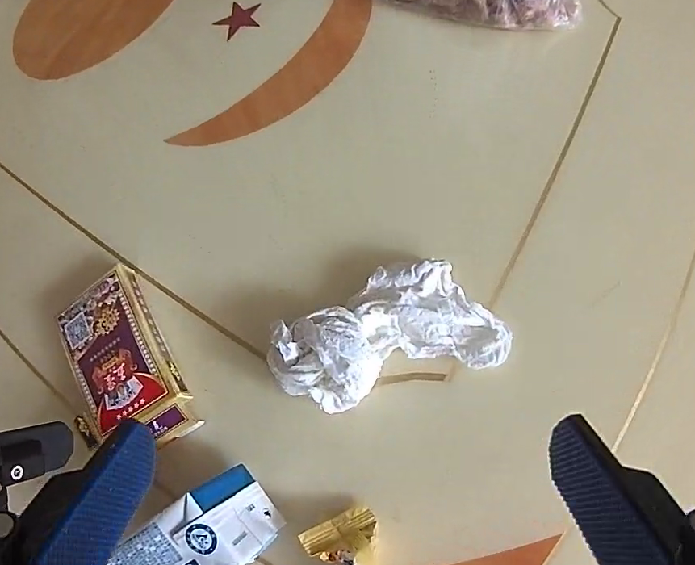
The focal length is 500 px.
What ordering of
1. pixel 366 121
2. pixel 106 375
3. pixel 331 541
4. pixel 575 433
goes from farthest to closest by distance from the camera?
pixel 366 121, pixel 106 375, pixel 331 541, pixel 575 433

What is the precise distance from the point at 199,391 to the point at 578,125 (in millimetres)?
272

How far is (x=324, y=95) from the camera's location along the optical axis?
29.6 cm

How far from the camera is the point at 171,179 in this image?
29.9 cm

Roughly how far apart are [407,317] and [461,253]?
2.00 inches

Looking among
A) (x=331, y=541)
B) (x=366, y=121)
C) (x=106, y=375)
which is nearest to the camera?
(x=331, y=541)

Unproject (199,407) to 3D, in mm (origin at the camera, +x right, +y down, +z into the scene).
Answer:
(-83, 70, 265)

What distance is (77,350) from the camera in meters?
0.259

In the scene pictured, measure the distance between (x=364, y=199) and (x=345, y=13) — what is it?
0.474 feet

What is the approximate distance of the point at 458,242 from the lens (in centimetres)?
26.3

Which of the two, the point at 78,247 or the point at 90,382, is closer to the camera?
the point at 90,382

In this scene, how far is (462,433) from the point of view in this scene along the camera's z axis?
0.242 m

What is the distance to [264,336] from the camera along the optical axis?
26.8 cm

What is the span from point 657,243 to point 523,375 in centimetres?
11.2

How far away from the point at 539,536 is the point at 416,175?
0.690 feet

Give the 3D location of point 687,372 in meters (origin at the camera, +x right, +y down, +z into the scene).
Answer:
(0.190, 0.051, 0.228)

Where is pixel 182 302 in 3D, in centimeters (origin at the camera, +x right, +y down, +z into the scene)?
(-9.7, 1.2, 28.0)

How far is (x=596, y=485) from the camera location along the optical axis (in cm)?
8.4

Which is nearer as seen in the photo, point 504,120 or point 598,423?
point 598,423

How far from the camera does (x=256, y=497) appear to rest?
0.232 meters

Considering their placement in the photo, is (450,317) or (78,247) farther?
(78,247)

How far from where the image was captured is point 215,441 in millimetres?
259

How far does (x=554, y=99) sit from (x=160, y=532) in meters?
0.316
